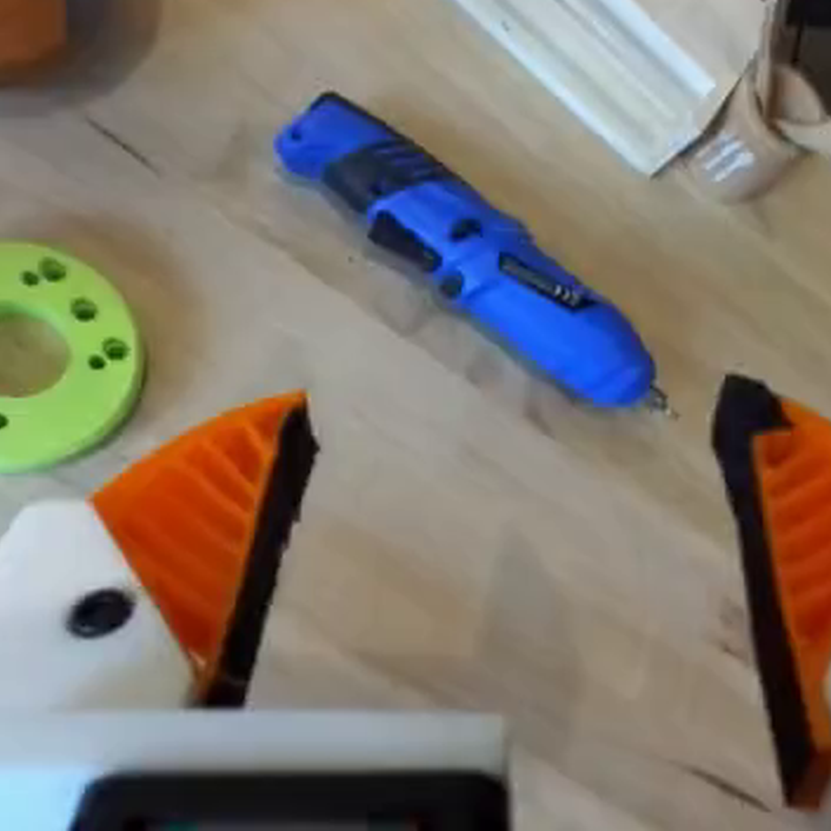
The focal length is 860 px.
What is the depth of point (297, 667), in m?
0.365
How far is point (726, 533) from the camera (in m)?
0.474
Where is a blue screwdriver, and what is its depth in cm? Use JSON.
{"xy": [462, 253], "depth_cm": 39.6}
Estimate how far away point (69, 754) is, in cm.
9.3
